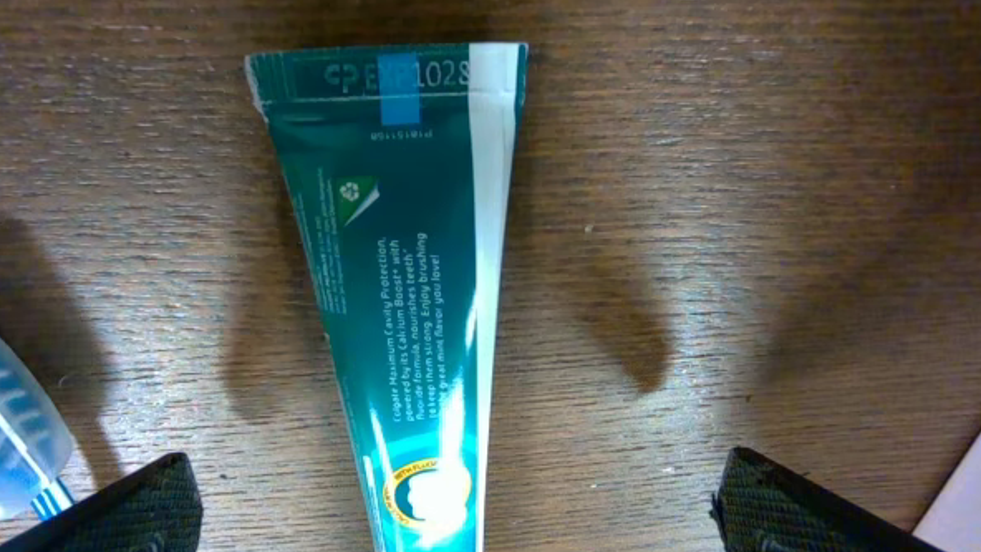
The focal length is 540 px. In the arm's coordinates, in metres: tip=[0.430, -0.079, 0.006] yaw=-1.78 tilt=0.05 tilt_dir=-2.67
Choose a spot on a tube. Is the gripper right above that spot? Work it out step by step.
Tube: at (405, 289)
Going straight down, the gripper lands at: (459, 480)
Error right in the image ≈ -0.008 m
Error up in the image ≈ 0.038 m
Image right, in the arm's axes = (cos(yaw), sin(yaw)) = (cos(-1.78), sin(-1.78)) = (-0.208, -0.978)
Image up, in the arm's axes = (-sin(yaw), cos(yaw)) = (0.978, -0.208)
Move = error right × image right + error up × image up = -0.008 × (-0.208, -0.978) + 0.038 × (0.978, -0.208) = (0.039, 0.000) m
New position = tip + move = (0.430, -0.079) + (0.039, 0.000) = (0.469, -0.079) m
Length of the move = √(0.039² + 0.000²) = 0.039 m
Lined up (within 0.02 m)? 0.039 ≥ 0.02, so no
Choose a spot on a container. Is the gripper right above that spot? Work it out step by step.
Container: at (966, 504)
Going straight down, the gripper lands at: (459, 480)
Error right in the image ≈ 0.112 m
Error up in the image ≈ -0.021 m
Image right, in the arm's axes = (cos(yaw), sin(yaw)) = (cos(-1.78), sin(-1.78)) = (-0.208, -0.978)
Image up, in the arm's axes = (-sin(yaw), cos(yaw)) = (0.978, -0.208)
Move = error right × image right + error up × image up = 0.112 × (-0.208, -0.978) + (-0.021) × (0.978, -0.208) = (-0.044, -0.105) m
New position = tip + move = (0.430, -0.079) + (-0.044, -0.105) = (0.386, -0.184) m
Length of the move = √((-0.044)² + (-0.105)²) = 0.114 m
Lined up (within 0.02 m)? 0.114 ≥ 0.02, so no
